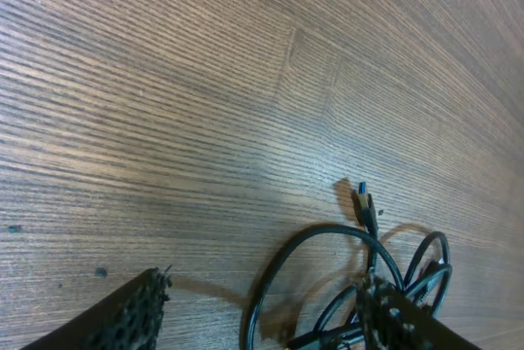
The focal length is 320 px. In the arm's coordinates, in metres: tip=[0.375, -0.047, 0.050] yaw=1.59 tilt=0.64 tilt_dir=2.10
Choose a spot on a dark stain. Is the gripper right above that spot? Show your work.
Dark stain: at (100, 272)
Where the gripper would land: (187, 227)
Error right in the image ~ -0.038 m
Error up in the image ~ -0.013 m
Image right, in the arm's axes = (cos(yaw), sin(yaw)) = (cos(1.59), sin(1.59)) = (-0.019, 1.000)
Image up, in the arm's axes = (-sin(yaw), cos(yaw)) = (-1.000, -0.019)
Move = error right * image right + error up * image up = -0.038 * (-0.019, 1.000) + (-0.013) * (-1.000, -0.019) = (0.014, -0.038) m
Target = tip + move = (0.375, -0.047) + (0.014, -0.038) = (0.389, -0.085) m
Length of the move = sqrt(0.014**2 + (-0.038)**2) = 0.040 m
Lined up (within 0.02 m)? 0.040 >= 0.02, so no
